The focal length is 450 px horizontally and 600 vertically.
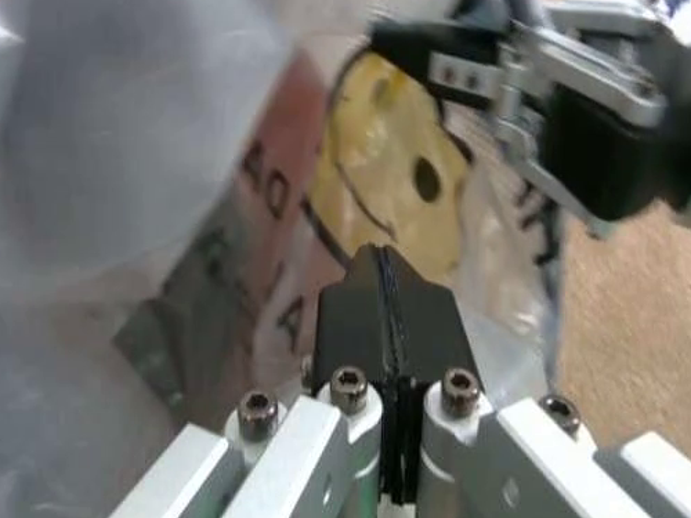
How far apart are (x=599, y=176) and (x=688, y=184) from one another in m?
0.031

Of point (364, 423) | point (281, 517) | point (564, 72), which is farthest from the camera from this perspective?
point (564, 72)

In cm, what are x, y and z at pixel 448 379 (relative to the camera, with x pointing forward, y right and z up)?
(9.3, 2.1, -1.9)

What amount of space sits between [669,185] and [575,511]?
4.93 inches

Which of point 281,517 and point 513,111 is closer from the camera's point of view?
point 281,517

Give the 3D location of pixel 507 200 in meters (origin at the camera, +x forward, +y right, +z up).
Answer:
(0.195, 0.070, 0.019)

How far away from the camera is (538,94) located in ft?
0.541

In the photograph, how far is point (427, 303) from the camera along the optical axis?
12.0cm

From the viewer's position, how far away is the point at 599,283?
57.0 cm

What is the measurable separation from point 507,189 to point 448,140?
0.030 meters

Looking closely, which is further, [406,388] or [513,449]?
[406,388]

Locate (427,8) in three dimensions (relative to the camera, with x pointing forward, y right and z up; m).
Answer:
(0.187, 0.034, 0.077)

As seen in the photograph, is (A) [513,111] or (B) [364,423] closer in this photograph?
(B) [364,423]

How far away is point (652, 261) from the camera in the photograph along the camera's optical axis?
0.580 m

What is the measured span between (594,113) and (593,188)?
18mm

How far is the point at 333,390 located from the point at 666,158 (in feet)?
0.411

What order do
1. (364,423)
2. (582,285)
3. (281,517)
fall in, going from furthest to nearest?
1. (582,285)
2. (364,423)
3. (281,517)

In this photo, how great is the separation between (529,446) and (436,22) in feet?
0.489

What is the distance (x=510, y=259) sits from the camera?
200mm

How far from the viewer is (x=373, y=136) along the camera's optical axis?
206 mm

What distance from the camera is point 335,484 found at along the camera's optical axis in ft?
0.264

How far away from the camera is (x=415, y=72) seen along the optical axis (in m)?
0.197

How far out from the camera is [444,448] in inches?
3.52
